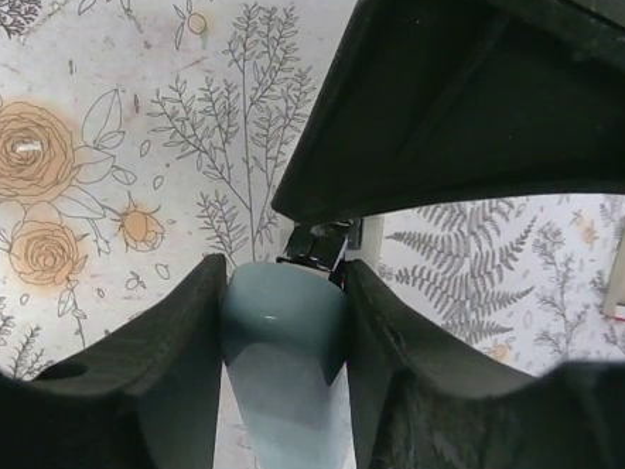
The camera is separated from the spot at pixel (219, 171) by 24.6 cm.
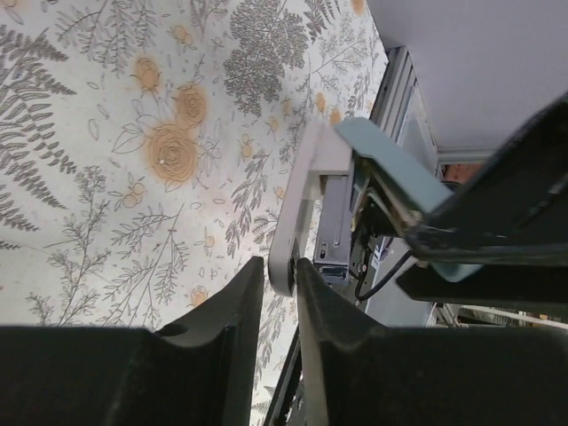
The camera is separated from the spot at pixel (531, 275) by 14.4 cm.
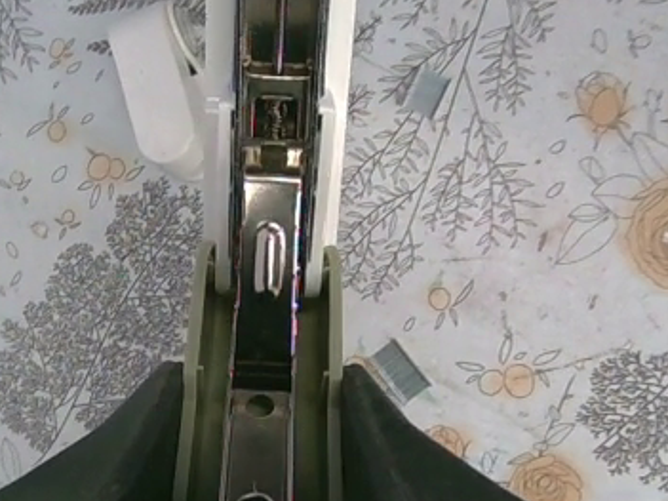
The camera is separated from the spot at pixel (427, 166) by 28.3 cm.
